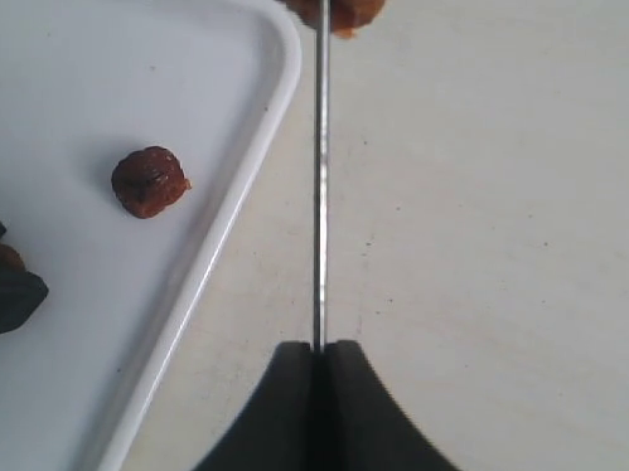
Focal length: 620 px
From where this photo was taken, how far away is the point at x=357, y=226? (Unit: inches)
9
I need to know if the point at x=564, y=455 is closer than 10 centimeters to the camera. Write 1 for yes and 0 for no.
0
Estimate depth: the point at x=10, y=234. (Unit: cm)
25
